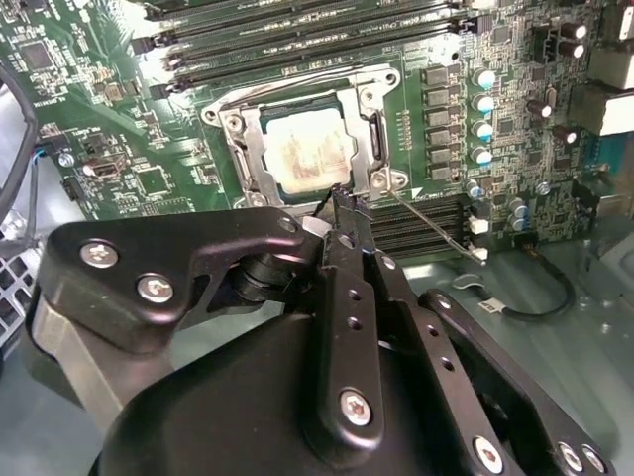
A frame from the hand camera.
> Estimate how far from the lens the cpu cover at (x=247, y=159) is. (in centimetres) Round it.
Approximately 21 cm.
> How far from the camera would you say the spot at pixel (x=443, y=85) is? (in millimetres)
Approximately 195 mm.
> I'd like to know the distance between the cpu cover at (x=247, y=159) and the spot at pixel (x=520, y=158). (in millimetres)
Approximately 151 mm.
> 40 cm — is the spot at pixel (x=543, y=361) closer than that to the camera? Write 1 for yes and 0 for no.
1
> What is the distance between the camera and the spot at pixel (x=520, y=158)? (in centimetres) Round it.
Approximately 22 cm.
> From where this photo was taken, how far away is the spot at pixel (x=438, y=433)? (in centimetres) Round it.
Approximately 7 cm.
